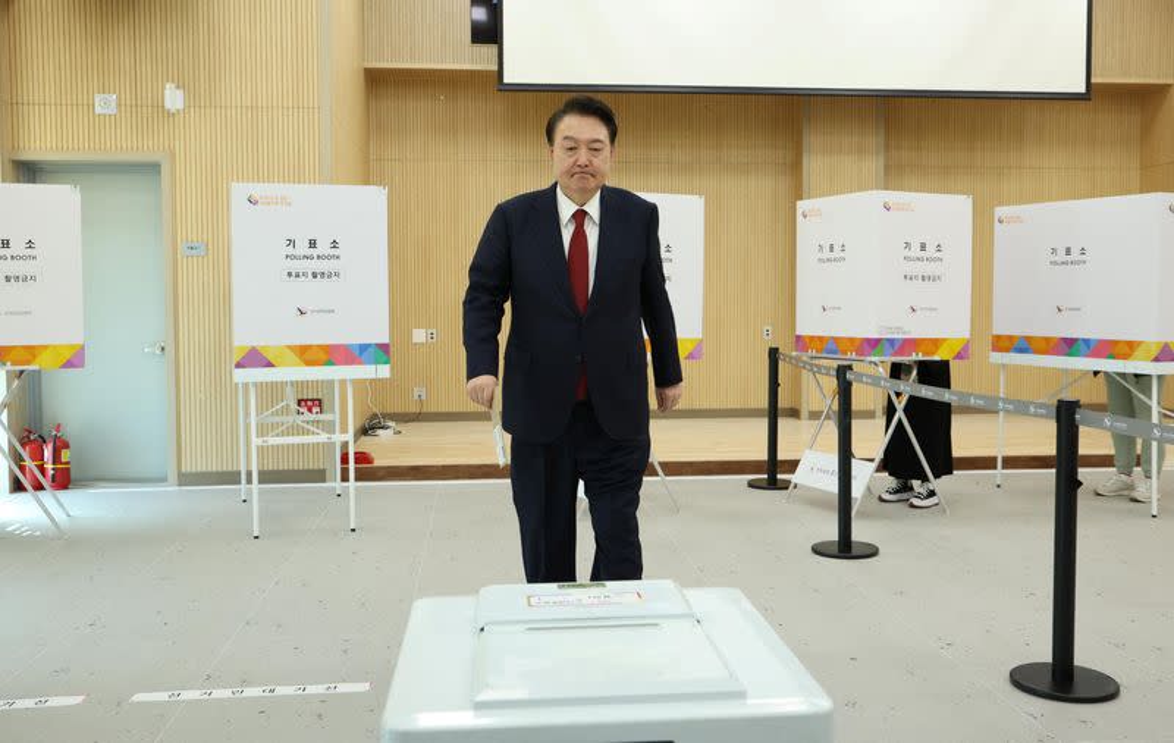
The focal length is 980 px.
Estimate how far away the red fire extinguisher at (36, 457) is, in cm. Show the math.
Opposite edges: (34, 431), (33, 490)
Physical span ≈ 34.3 cm
Span in pixels = √((34 - 33)² + (490 - 431)²) = 59 px
Distance = focal length × physical span / span in pixels = 980 × 34.3 / 59 = 569.7 cm
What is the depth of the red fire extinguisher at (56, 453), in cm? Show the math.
Opposite edges: (56, 424), (58, 490)
Physical span ≈ 38.5 cm
Span in pixels = √((58 - 56)² + (490 - 424)²) = 66 px
Distance = focal length × physical span / span in pixels = 980 × 38.5 / 66 = 571.7 cm
